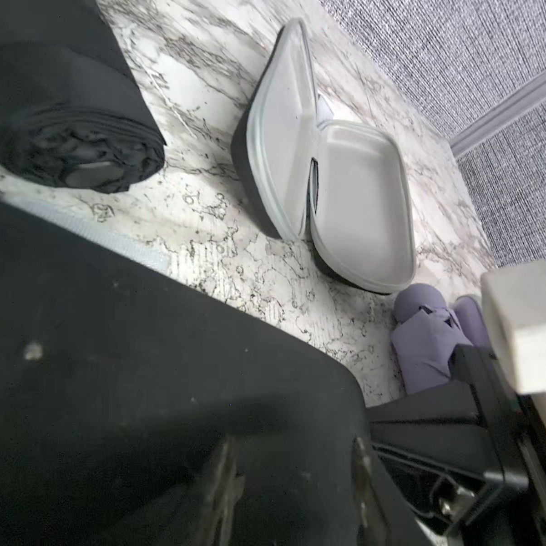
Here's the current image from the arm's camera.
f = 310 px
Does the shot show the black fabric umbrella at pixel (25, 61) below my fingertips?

No.

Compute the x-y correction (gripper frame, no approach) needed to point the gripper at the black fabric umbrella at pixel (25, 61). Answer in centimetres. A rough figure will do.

Move 8 centimetres to the left and 10 centimetres up.

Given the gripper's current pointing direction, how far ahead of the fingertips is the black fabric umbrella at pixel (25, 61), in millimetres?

57 millimetres from the fingertips.

